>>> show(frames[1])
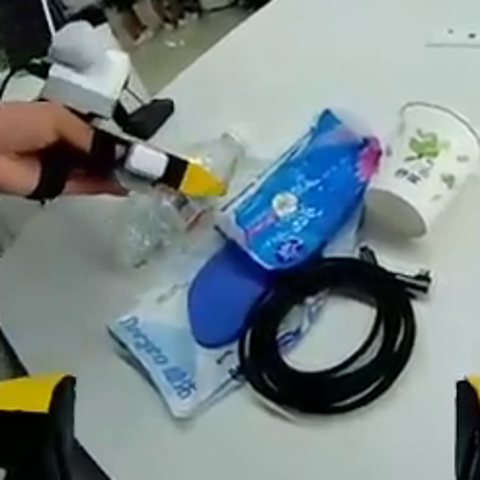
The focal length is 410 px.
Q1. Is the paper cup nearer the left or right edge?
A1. Right.

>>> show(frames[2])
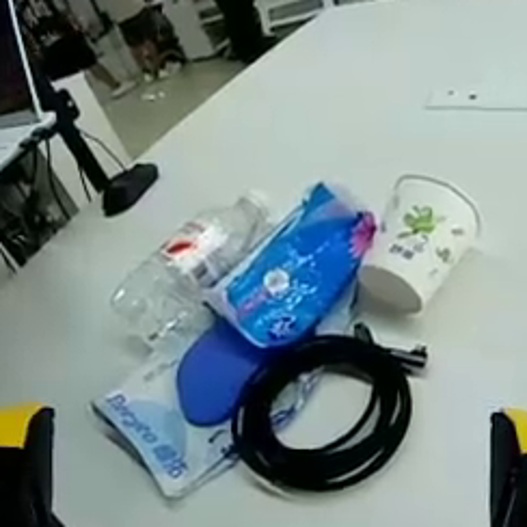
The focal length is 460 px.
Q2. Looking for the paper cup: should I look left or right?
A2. Right.

